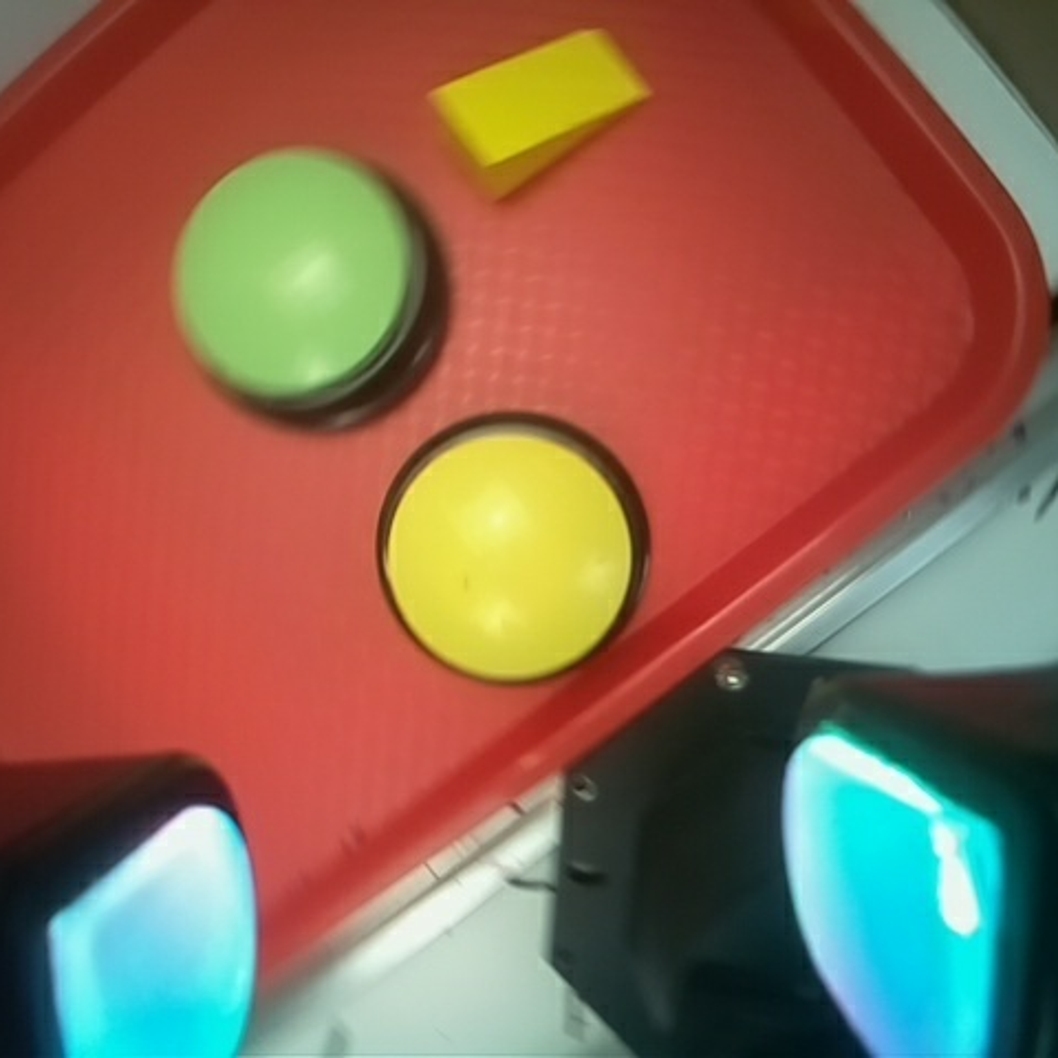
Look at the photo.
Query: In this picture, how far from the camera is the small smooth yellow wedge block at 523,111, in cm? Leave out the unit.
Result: 22.5
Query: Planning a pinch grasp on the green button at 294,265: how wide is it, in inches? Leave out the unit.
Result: 3.0
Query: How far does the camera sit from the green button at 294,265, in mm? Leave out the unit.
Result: 207
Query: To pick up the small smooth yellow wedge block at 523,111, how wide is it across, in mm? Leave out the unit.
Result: 34
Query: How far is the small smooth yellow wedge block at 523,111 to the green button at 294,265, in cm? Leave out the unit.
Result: 8.9
